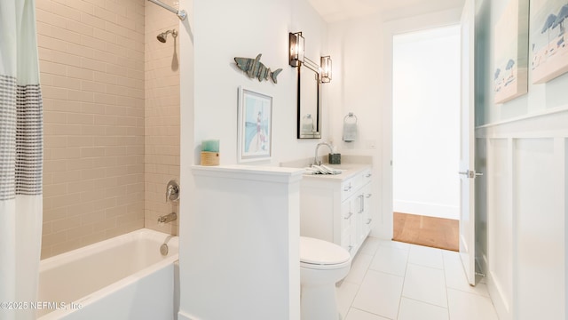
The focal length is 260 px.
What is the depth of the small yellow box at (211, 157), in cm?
143.1
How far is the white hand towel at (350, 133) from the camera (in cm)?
327.1
